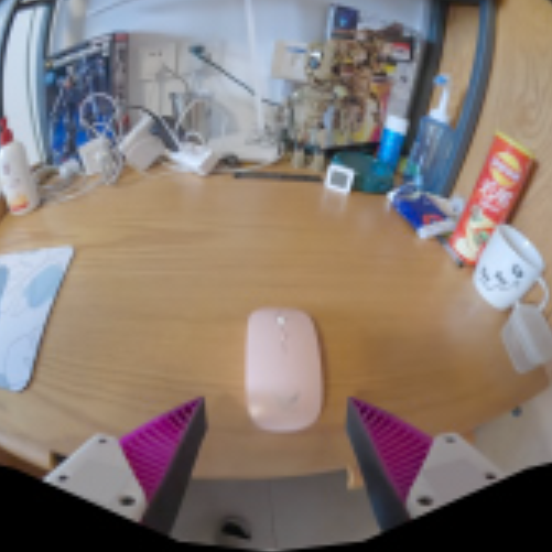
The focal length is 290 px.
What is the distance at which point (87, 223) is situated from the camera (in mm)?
364

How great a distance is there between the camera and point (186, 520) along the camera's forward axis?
649 mm

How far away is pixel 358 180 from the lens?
1.564 ft

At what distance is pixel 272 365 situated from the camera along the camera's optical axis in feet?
0.72

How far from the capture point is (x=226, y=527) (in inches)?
24.94

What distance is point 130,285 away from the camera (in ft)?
0.95

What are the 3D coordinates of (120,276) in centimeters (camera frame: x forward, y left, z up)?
(29.7, 17.7, 0.2)

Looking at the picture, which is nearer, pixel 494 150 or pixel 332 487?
pixel 494 150

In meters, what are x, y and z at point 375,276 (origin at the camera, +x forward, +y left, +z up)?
(0.335, -0.119, 0.001)

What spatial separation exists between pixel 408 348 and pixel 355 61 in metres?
0.52

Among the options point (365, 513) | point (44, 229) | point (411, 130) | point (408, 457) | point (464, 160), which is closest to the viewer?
point (408, 457)

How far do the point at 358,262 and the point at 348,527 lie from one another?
0.94 m

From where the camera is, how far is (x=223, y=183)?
0.46 meters

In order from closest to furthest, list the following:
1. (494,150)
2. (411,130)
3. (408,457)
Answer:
1. (408,457)
2. (494,150)
3. (411,130)

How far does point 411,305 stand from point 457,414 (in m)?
0.14

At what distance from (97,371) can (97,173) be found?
448 millimetres

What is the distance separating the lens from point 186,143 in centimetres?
46.8

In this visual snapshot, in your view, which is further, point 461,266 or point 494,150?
point 461,266

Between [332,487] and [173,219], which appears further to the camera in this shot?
[332,487]

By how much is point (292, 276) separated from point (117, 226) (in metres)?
0.26

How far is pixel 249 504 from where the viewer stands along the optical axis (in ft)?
2.38

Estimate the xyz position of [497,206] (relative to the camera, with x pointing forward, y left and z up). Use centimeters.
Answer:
(30.4, -30.8, 10.1)

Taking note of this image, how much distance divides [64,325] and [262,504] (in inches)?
34.41
